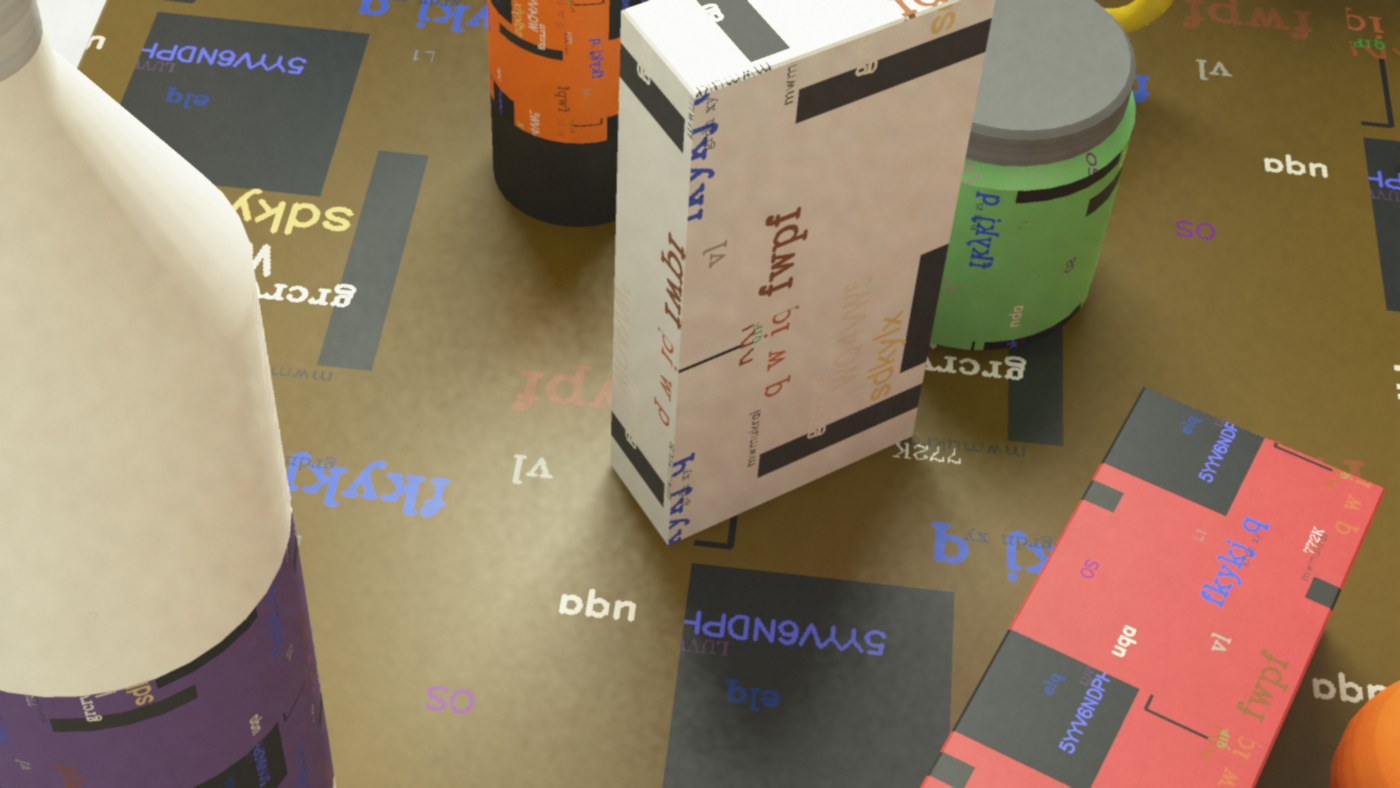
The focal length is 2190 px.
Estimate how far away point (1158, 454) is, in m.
0.622
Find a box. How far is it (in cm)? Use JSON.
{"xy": [779, 238], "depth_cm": 59.5}
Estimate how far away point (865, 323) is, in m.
0.648
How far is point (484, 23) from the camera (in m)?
0.832
